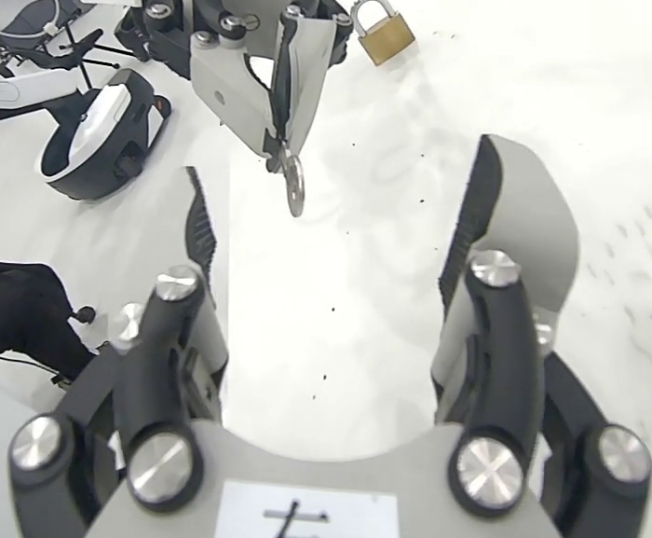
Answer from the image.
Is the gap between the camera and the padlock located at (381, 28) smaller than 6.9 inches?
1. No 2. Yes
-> 1.
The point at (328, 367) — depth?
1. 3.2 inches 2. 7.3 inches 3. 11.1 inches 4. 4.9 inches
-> 3.
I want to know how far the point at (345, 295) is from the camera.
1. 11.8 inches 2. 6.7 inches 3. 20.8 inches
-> 1.
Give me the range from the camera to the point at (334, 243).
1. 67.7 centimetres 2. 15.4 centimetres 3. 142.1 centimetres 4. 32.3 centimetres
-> 4.
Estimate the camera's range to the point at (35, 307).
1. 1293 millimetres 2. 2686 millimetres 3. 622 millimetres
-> 1.
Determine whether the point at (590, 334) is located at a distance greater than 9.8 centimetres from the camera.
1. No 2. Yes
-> 2.
